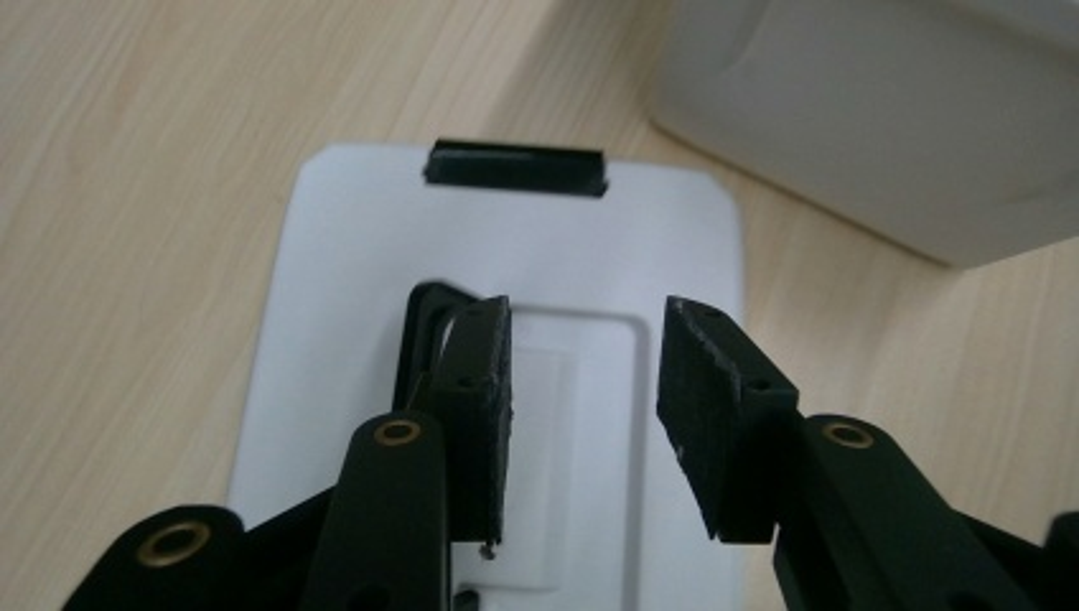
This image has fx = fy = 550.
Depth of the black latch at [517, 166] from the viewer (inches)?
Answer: 8.4 inches
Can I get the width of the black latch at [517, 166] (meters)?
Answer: 0.017 meters
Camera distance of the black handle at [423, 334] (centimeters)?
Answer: 18.5 centimeters
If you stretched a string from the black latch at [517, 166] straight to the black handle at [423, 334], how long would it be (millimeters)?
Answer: 75 millimeters
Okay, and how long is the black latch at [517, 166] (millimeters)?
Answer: 68 millimeters
